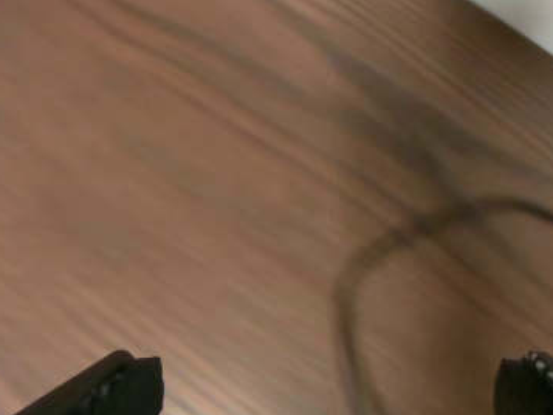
What's the camera depth reading for pixel (123, 203) (cm)?

About 29.9 cm.

Pixel (146, 316) — depth (cm)?

About 28.5 cm.

how far away is pixel (358, 140) from the camera in this shot
Answer in cm.

About 30.1 cm.

camera to pixel (256, 133) distance pls
Answer in cm.

About 30.4 cm.

What's the depth of pixel (409, 177) in this frame (cm)?

About 29.5 cm.

